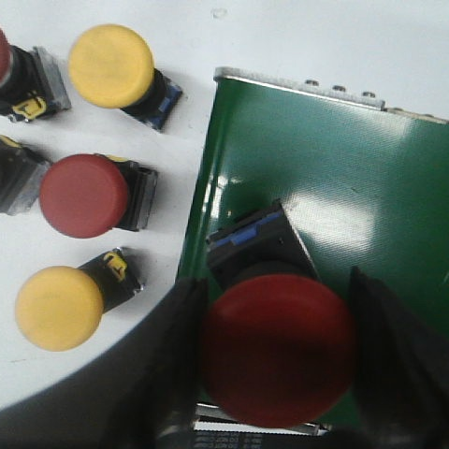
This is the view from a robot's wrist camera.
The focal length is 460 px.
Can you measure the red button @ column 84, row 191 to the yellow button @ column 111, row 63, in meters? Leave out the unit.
0.058

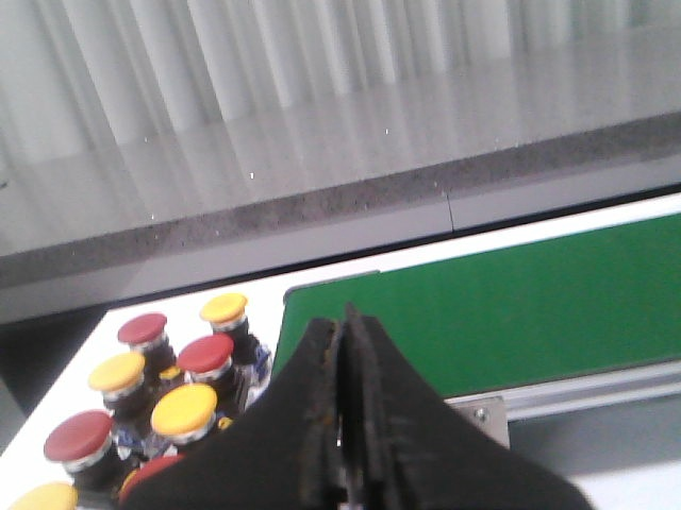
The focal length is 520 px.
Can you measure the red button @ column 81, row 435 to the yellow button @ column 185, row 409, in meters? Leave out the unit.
0.061

